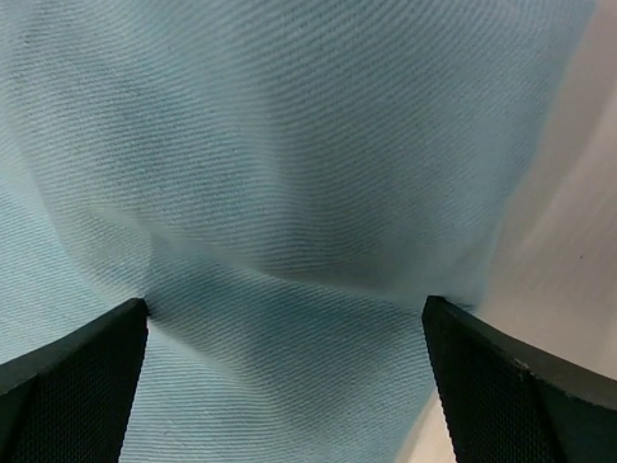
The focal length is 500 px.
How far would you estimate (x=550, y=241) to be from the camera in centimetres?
14.2

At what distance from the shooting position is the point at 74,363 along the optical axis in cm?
9.9

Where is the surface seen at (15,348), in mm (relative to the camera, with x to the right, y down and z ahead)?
(-109, 43, 178)

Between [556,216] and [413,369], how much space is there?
0.061 meters

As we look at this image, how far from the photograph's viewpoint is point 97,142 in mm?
122

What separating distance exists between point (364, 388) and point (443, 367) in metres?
0.030

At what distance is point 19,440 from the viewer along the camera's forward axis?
7.8 centimetres

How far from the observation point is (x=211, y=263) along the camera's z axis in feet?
0.463

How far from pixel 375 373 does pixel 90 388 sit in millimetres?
85

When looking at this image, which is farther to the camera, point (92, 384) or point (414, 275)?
point (414, 275)

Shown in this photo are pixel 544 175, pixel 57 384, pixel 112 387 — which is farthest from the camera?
pixel 544 175

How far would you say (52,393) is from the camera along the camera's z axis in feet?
0.294

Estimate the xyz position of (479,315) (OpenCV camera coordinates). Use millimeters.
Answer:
(52, 26, 153)

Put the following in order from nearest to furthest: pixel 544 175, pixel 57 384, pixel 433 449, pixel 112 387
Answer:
pixel 57 384, pixel 112 387, pixel 544 175, pixel 433 449

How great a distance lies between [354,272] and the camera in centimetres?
13.3

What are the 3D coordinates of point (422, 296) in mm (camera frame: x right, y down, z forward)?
(33, 19, 145)

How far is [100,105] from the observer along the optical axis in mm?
120

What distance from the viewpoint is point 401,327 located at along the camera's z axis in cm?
15.1

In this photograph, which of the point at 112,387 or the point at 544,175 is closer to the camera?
the point at 112,387

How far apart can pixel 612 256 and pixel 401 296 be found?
0.057 metres

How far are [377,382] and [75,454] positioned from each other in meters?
0.090

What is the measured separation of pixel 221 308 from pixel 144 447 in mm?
70

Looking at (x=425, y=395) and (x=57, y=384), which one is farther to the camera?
(x=425, y=395)
